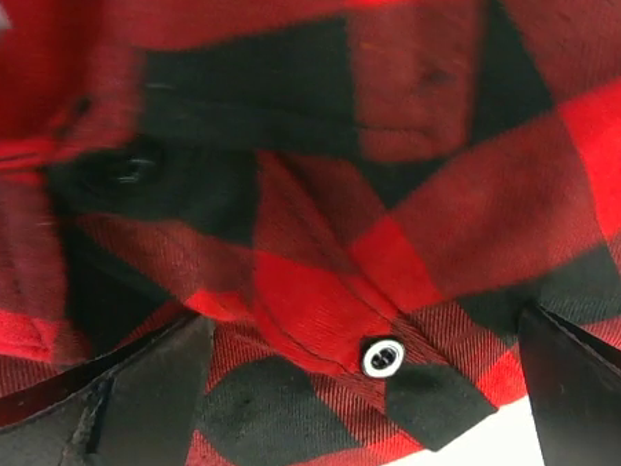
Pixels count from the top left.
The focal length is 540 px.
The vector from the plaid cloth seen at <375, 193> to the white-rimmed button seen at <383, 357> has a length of 4.4 centimetres.
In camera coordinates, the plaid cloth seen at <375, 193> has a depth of 12.5 centimetres.
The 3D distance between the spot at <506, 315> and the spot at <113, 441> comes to 9.8 centimetres.
